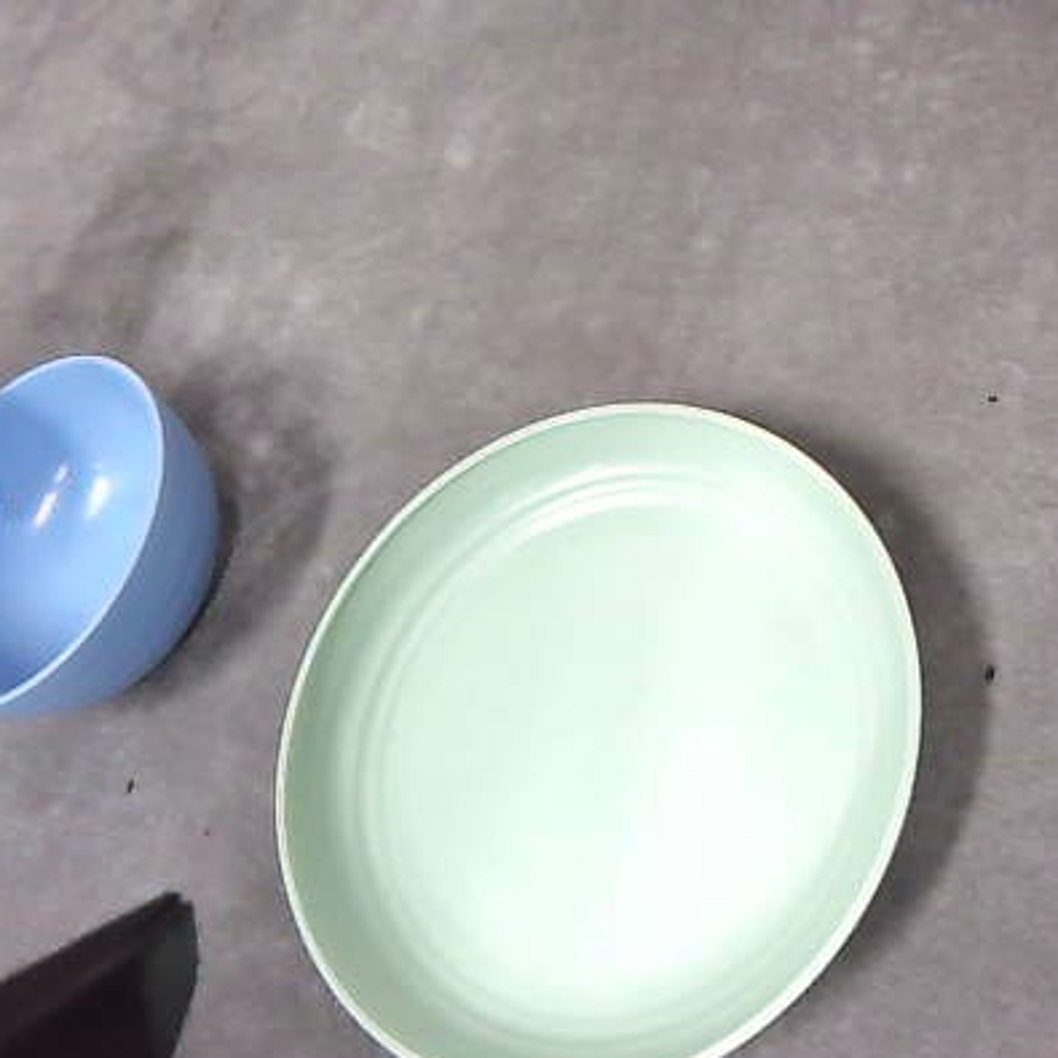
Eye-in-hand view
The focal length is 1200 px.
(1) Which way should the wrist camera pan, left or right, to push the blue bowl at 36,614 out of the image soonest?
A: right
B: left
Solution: A: right
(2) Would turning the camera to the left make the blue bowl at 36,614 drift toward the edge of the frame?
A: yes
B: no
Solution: B: no
